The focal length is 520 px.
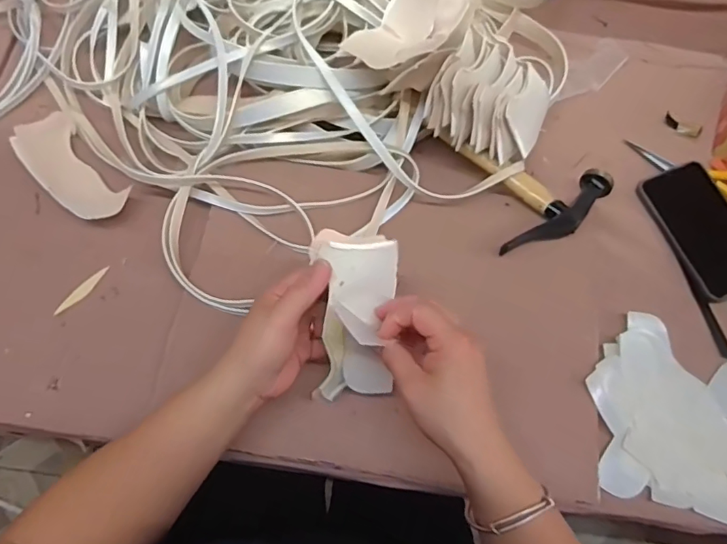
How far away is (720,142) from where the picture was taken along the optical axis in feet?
2.039

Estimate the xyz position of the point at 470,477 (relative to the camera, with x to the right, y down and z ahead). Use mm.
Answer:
(72, 139, 347)

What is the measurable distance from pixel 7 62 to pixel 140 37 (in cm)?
17.9

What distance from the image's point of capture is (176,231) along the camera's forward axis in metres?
0.524

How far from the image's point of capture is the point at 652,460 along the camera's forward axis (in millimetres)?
484

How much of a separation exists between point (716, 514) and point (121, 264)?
2.008ft

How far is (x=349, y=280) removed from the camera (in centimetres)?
40.3

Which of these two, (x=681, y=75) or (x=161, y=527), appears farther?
(x=681, y=75)

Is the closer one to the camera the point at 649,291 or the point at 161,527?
the point at 161,527

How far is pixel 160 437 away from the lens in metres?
0.377

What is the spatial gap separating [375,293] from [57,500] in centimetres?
27.4

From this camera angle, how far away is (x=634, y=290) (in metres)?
0.554

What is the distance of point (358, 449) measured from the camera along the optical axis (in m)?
0.455

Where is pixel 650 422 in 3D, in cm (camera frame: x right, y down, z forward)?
(27.0, 14.2, 49.2)

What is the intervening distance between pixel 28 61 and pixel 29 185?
15.3cm

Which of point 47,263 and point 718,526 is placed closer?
point 718,526

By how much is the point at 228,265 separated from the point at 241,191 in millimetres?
83

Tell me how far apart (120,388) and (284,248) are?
0.204 m

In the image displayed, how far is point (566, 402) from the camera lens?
0.465 m

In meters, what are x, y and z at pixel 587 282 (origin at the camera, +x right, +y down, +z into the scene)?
(0.235, 0.011, 0.551)

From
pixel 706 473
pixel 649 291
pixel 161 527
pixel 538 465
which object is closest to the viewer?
pixel 161 527

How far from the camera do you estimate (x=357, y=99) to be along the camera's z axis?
1.761 ft

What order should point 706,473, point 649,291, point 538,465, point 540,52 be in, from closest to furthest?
point 538,465 < point 706,473 < point 649,291 < point 540,52
